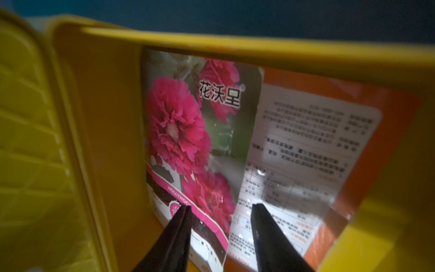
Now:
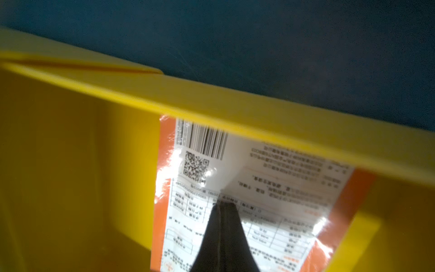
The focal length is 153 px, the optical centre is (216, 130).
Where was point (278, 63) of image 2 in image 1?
[294, 16]
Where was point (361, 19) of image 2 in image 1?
out of view
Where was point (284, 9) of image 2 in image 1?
out of view
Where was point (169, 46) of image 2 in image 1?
[192, 24]
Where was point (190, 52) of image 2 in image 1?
[211, 26]
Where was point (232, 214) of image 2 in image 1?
moved
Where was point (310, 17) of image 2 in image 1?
out of view
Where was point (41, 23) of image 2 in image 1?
hidden
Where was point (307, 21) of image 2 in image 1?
out of view
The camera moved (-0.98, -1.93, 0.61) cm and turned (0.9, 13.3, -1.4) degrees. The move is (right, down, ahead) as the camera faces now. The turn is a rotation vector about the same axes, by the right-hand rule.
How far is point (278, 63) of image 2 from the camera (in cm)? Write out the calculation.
Same point in image 1: (294, 16)
Lens distortion: small, but non-square pixels can throw off triangulation
Estimated depth ≈ 7.9 cm
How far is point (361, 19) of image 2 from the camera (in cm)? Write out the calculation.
Same point in image 1: out of view, so can't triangulate
Estimated depth ≈ 6.5 cm
